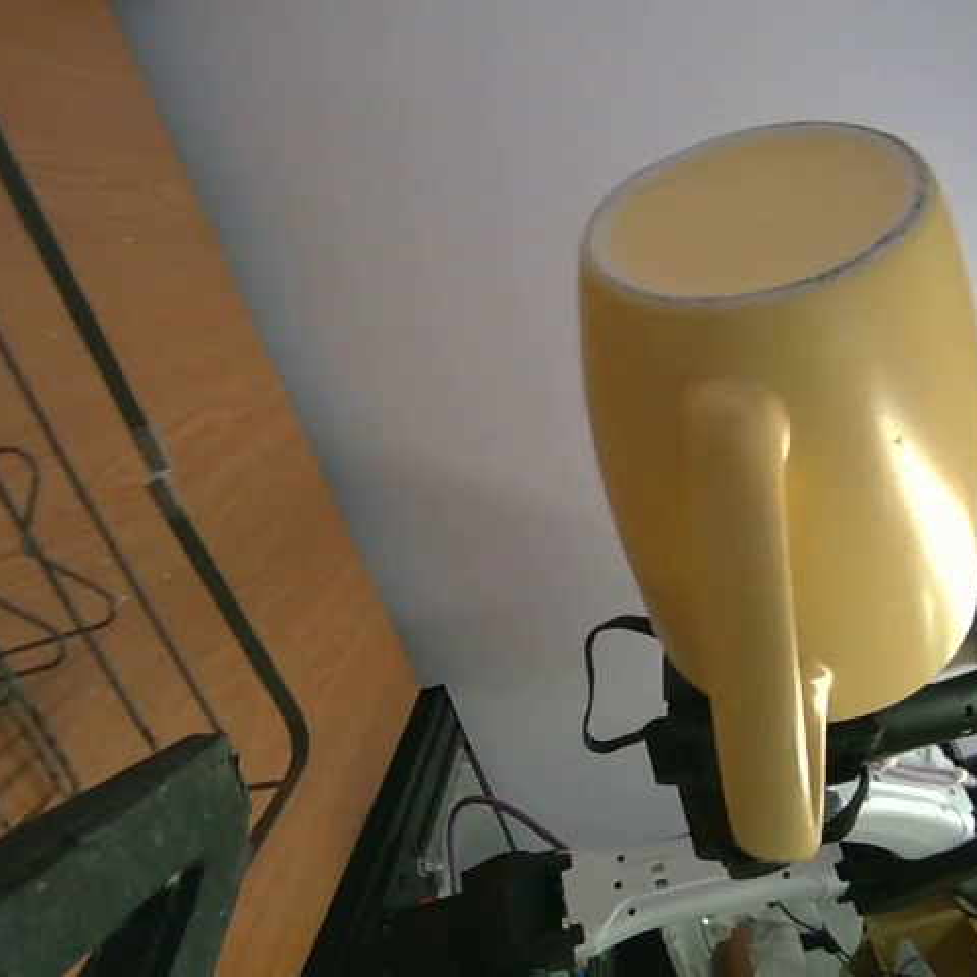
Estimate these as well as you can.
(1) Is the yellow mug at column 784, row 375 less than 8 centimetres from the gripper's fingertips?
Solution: yes
